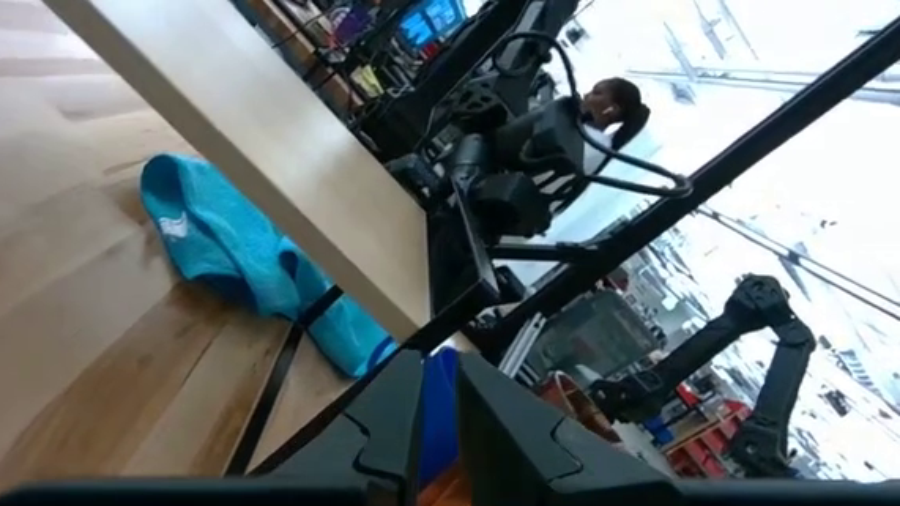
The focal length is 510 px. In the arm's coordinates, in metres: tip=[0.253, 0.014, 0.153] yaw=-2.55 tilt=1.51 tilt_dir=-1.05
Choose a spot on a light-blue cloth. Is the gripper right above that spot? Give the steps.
Light-blue cloth: pixel (229, 249)
Spot straight below the gripper: below the picture
Gap right in the picture ≈ -0.043 m
Gap up in the picture ≈ 0.259 m
Picture right, in the arm's axes = (cos(yaw), sin(yaw)) = (cos(-2.55), sin(-2.55)) = (-0.830, -0.558)
Picture up, in the arm's axes = (-sin(yaw), cos(yaw)) = (0.558, -0.830)
Move = gap right * picture right + gap up * picture up = -0.043 * (-0.830, -0.558) + 0.259 * (0.558, -0.830) = (0.180, -0.191) m
Goal = tip + move = (0.253, 0.014) + (0.180, -0.191) = (0.433, -0.177) m
Distance to move = sqrt(0.180^2 + (-0.191)^2) = 0.262 m
Lined up (within 0.02 m)? 0.262 >= 0.02, so no
